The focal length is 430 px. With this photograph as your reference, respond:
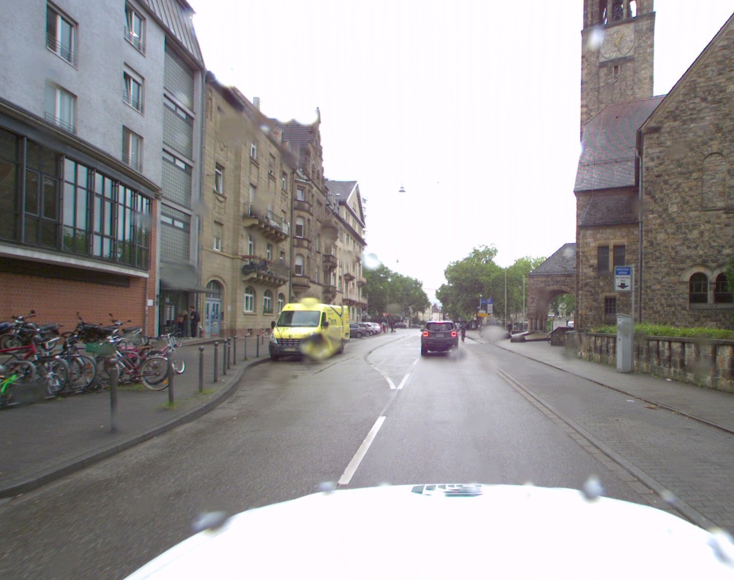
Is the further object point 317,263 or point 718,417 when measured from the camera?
point 317,263

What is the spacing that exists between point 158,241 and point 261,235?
11.5 m

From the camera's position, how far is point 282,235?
120 ft

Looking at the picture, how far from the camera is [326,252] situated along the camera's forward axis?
181 ft

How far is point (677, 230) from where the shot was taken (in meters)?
17.9

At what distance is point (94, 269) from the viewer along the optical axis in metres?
19.0

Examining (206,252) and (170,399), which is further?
(206,252)

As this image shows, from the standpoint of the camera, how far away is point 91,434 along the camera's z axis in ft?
19.9

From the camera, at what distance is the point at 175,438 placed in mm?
6073

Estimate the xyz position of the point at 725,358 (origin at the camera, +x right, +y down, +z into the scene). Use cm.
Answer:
(751, 139, 782)

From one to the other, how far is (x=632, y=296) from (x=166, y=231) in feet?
81.0

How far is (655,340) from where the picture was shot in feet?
35.1

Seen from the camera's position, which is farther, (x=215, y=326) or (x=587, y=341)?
(x=215, y=326)

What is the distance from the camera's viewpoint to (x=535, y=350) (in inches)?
866

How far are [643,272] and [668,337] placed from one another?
10.2m

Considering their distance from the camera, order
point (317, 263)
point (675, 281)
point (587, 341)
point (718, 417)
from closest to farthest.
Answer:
point (718, 417) < point (587, 341) < point (675, 281) < point (317, 263)

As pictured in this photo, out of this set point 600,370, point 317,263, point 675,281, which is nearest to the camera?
point 600,370

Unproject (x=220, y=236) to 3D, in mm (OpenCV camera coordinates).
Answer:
(-9038, -3251, 30007)

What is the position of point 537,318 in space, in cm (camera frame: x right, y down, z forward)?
(2015, 337, 4790)

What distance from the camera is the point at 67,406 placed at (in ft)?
25.8

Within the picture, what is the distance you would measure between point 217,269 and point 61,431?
77.8 feet

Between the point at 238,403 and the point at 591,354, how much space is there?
13168 mm

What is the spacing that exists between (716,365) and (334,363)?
40.2 feet
